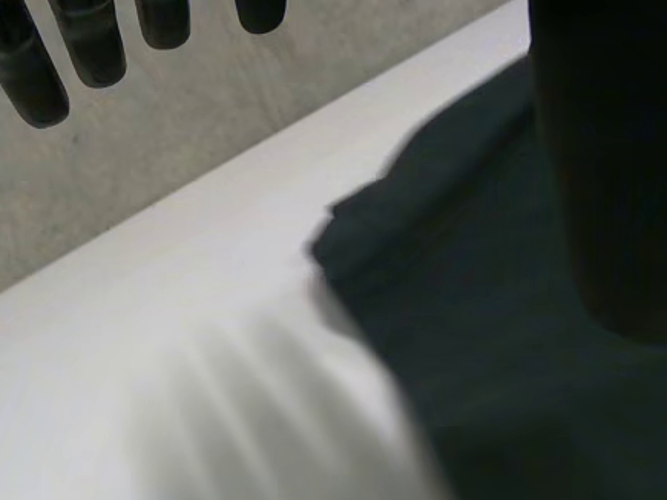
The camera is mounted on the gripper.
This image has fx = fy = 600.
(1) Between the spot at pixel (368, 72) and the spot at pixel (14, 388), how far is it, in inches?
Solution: About 20.6 in
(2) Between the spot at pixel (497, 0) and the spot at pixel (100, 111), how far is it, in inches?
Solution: About 20.2 in
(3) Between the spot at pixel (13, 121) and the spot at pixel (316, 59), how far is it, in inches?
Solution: About 13.2 in
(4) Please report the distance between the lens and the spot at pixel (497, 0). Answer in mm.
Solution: About 787 mm
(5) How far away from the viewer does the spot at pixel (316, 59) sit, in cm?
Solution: About 69.8 cm
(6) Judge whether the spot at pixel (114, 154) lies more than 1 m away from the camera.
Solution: No
